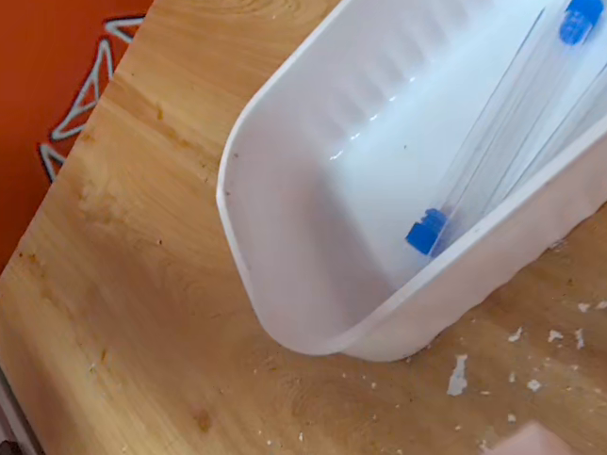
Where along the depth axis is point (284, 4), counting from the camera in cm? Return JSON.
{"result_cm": 51.6}

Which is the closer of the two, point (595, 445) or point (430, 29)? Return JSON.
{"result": "point (595, 445)"}

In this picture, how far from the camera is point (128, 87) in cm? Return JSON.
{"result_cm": 62.8}

